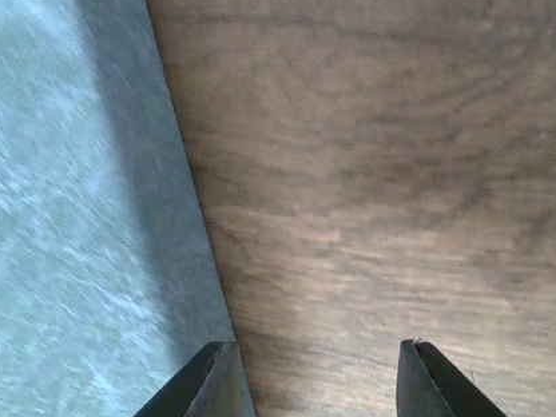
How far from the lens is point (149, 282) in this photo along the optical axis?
0.402 feet

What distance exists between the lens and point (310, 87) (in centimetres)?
13.7

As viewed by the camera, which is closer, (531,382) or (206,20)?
(531,382)

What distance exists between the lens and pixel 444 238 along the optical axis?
0.129m

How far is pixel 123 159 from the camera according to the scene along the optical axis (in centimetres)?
12.2

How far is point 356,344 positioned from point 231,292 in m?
0.038

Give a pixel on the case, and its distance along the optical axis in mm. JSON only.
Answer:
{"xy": [32, 198], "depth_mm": 130}

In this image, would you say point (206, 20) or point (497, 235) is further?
point (206, 20)

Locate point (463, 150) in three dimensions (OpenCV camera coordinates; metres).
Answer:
(0.046, -0.014, 0.125)

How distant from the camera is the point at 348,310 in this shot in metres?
0.141

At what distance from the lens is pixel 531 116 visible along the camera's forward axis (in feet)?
0.388

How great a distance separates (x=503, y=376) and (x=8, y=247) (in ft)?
0.420

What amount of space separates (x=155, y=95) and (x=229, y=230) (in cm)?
4.3

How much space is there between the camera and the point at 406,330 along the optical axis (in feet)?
0.445

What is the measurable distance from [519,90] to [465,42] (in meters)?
0.017

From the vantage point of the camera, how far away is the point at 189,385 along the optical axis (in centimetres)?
7.7

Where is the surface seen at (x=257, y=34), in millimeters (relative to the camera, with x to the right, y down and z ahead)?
(-6, -48, 141)
